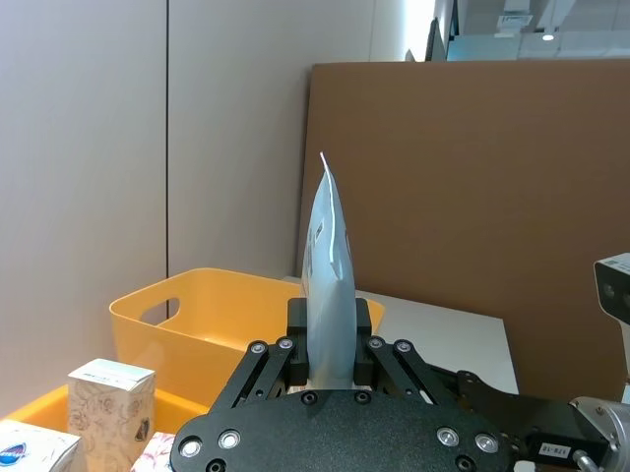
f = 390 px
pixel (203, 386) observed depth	40 centimetres
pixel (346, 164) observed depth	89 centimetres
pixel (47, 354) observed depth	41 centimetres
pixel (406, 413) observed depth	12 centimetres
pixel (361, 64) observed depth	84 centimetres
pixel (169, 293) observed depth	55 centimetres
